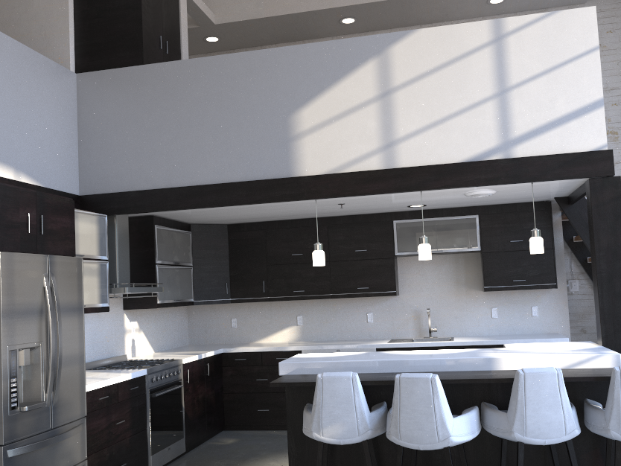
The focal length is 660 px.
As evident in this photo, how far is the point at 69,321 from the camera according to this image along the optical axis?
4.36 meters

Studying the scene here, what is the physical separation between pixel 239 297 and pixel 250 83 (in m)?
2.81

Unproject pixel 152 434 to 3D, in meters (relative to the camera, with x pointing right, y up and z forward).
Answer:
(-1.31, -1.67, 5.43)

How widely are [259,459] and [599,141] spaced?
12.6ft

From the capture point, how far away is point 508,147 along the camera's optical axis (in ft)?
16.6

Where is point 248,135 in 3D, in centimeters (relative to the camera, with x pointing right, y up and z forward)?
(-52, 81, 552)

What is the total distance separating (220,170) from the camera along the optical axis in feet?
18.2

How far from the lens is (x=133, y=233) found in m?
6.50

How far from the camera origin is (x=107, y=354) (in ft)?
20.1

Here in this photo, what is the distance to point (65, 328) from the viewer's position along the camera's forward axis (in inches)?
170

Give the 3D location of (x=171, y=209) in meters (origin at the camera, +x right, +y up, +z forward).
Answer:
(-1.18, 0.20, 5.59)

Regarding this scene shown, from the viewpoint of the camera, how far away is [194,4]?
7.17m

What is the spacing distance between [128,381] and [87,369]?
66cm

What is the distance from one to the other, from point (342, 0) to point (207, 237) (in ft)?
9.99

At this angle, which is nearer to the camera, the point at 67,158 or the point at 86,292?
the point at 86,292

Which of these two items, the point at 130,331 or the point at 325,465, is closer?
the point at 325,465

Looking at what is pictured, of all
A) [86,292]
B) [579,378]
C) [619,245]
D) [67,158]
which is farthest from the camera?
[67,158]

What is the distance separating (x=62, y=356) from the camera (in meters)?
4.25

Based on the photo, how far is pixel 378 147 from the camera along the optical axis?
5277 mm

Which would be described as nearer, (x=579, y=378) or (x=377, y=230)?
(x=579, y=378)

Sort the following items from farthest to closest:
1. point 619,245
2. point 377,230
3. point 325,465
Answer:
point 377,230 → point 619,245 → point 325,465

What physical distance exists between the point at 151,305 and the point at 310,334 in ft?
6.70

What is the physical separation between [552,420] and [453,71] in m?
2.75
